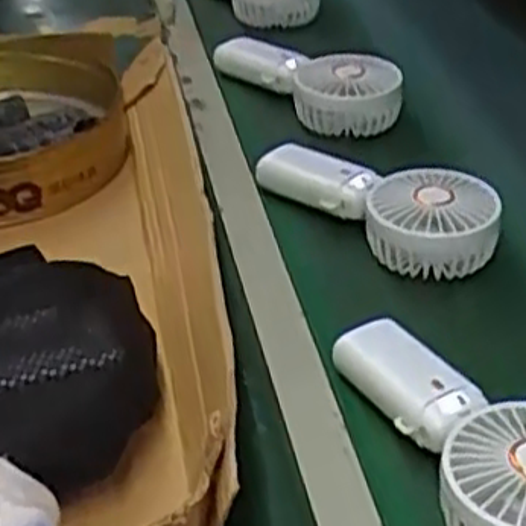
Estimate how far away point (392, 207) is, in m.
0.662
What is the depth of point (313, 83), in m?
0.837
